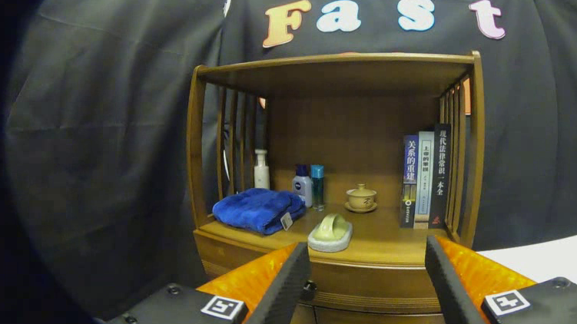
Question: How far is the small lidded cup at [361, 198] to the folded blue towel at [259, 209]?
Answer: Roughly 28.4 centimetres

Question: From the camera's point of view, is the small lidded cup at [361, 198] or the drawer at [369, 282] farther away?
Answer: The small lidded cup

Question: How big is the depth gap between the white pump bottle at [261, 170] and the folded blue towel at [259, 209]?
Answer: Roughly 20.5 centimetres

Question: Next, the distance between the wooden cabinet at [361, 317] and the white pump bottle at [261, 170].
Answer: Roughly 53.3 centimetres

Question: How far into the scene is the wooden cabinet at [361, 317], counting from the camera?
Answer: Roughly 41.0 centimetres

Question: What's the camera depth reading for the white table at [561, 259]?
Answer: Roughly 31.7 centimetres

Question: how far the white table at [561, 259] from the drawer at [369, 282]
Answer: Roughly 57.4 centimetres

Question: How much is the distance from pixel [492, 184] to pixel [545, 120]?
Answer: Roughly 44.3 centimetres

